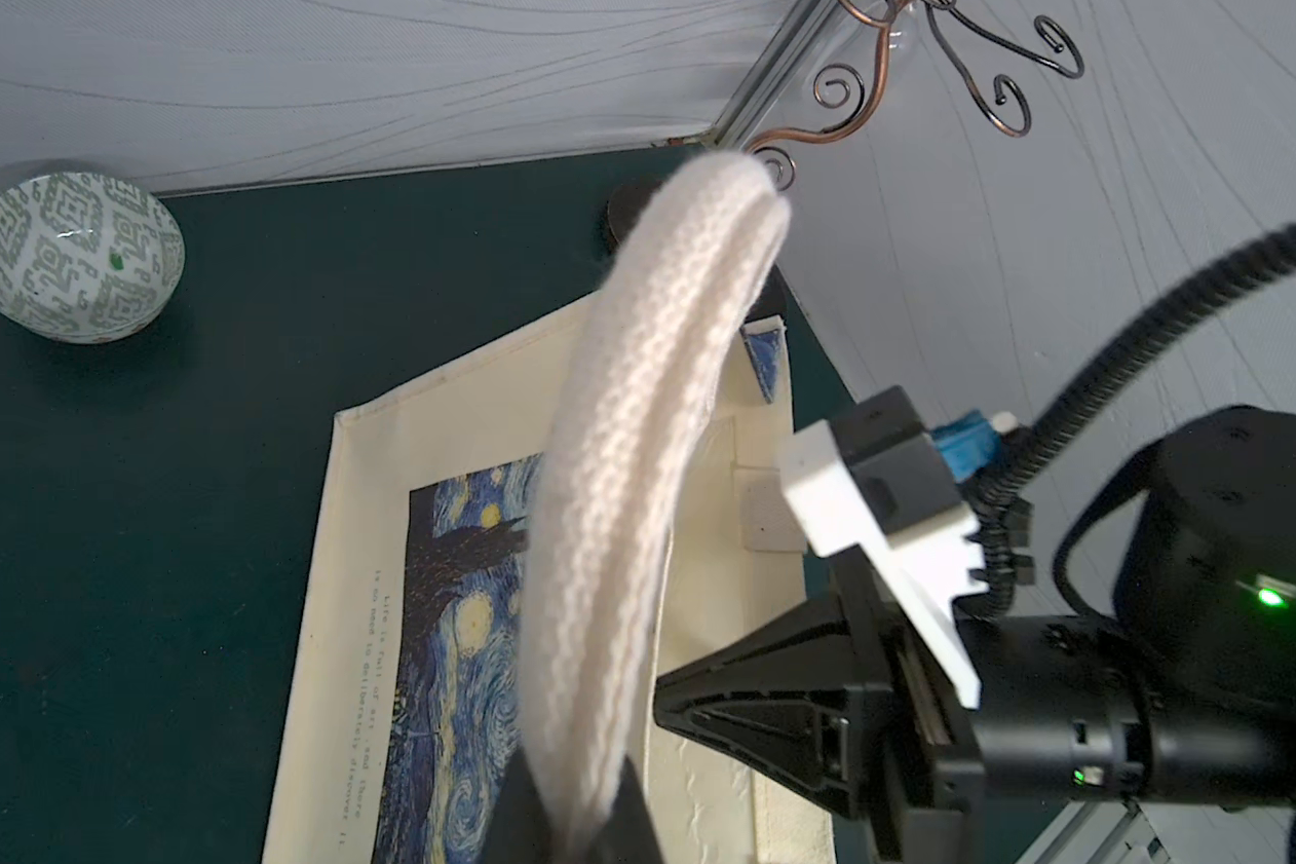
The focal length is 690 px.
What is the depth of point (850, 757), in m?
0.216
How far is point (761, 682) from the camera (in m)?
0.229
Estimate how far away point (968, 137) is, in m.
0.641
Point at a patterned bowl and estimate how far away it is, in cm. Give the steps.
Position in the image: (74, 255)
Opposite edges: (35, 334), (113, 177)
Size in the image = sqrt((113 - 35)**2 + (334 - 177)**2) = 175 px
True size ~ 11.7 cm
Distance = focal length * true size / size in the image = 690 * 11.7 / 175 = 46.1 cm
